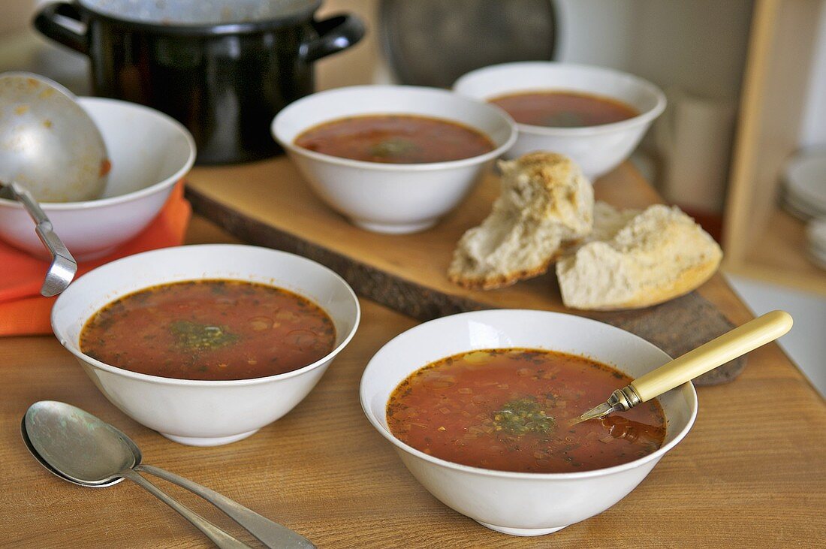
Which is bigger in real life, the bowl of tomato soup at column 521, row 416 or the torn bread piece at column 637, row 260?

The bowl of tomato soup

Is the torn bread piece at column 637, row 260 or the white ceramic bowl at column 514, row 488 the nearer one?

The white ceramic bowl

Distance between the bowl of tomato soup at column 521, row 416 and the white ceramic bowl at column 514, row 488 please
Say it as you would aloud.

Sixty-four millimetres

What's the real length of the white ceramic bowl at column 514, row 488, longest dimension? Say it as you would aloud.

One hundred fifty-eight millimetres

